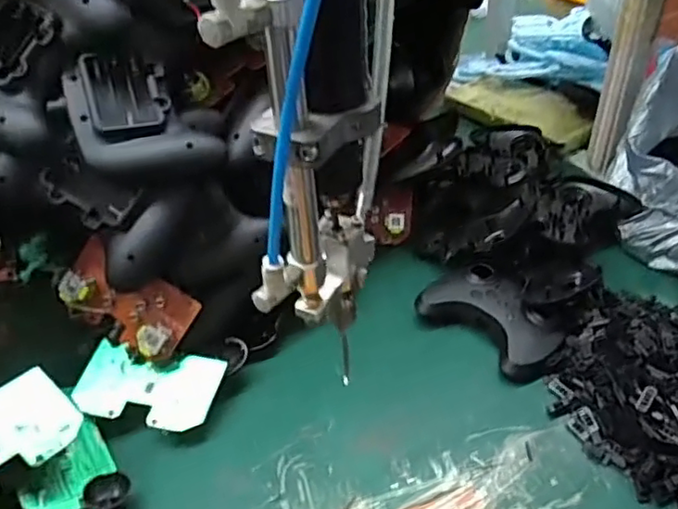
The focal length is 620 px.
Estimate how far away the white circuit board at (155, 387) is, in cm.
43.0
